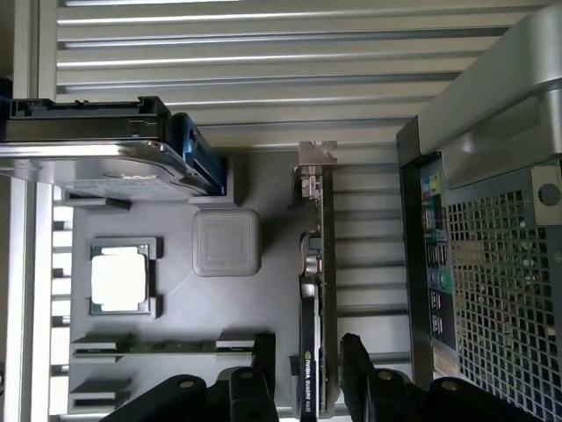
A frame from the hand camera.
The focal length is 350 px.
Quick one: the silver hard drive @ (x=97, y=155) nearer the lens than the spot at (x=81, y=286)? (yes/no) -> Yes
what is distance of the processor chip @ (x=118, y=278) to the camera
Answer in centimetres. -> The distance between the lens and the processor chip @ (x=118, y=278) is 27.0 cm.
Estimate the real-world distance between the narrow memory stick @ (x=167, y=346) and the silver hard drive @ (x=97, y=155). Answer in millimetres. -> The distance from the narrow memory stick @ (x=167, y=346) to the silver hard drive @ (x=97, y=155) is 176 mm.
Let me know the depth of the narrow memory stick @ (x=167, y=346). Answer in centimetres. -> In camera coordinates, the narrow memory stick @ (x=167, y=346) has a depth of 26.7 cm.
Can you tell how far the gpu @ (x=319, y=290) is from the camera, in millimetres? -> The camera sees the gpu @ (x=319, y=290) at a depth of 209 mm.
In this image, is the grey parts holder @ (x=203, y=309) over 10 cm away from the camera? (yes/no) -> Yes
